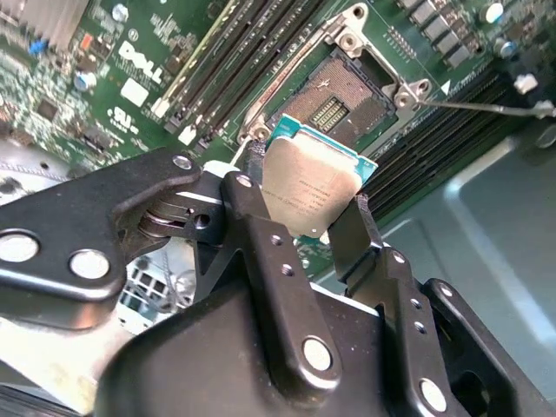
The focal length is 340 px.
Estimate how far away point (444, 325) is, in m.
0.106
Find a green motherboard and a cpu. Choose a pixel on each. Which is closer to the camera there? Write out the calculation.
Green motherboard: at (86, 95), depth ~ 20.3 cm
Cpu: at (314, 182), depth ~ 14.3 cm
Compare the depths: 14.3 < 20.3
Closer: cpu
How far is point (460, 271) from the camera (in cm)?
18.5
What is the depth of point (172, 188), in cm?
9.6
